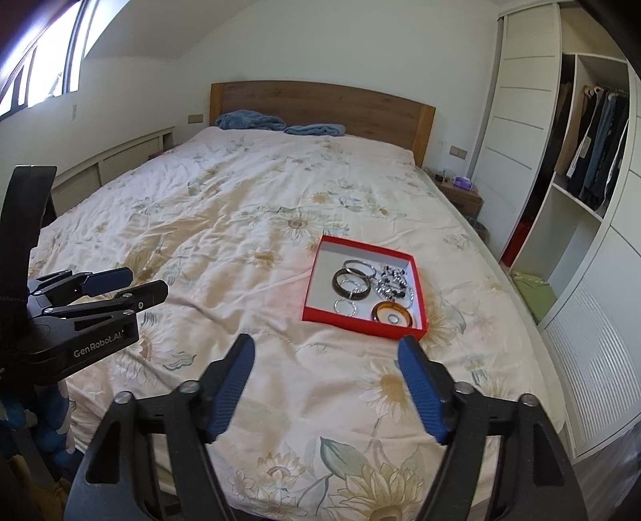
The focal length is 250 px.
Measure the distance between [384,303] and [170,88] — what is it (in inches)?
101.59

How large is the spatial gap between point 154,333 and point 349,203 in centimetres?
65.8

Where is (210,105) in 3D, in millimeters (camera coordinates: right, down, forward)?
(-1007, -1455, 1604)

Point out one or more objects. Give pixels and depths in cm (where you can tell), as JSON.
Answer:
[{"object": "amber bangle", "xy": [392, 314]}, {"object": "red tray", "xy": [362, 321], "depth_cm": 37.1}, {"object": "silver bangle", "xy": [359, 267]}]

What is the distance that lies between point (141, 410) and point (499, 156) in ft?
7.024

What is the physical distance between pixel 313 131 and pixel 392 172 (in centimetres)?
63.5

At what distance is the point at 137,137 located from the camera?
1334 millimetres

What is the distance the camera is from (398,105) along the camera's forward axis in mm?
1569

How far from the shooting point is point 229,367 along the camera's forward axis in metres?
0.089

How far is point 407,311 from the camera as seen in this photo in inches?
16.99

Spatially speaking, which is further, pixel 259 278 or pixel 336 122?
pixel 336 122

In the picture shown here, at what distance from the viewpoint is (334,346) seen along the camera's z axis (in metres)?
0.355

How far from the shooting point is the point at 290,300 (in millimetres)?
424

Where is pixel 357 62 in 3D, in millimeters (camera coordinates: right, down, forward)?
(246, -1643, 1401)

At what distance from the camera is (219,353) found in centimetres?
31.7

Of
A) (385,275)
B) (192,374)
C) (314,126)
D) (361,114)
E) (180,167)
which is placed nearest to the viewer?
(192,374)

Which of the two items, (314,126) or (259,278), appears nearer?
(259,278)

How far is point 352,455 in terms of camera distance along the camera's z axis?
0.206 metres
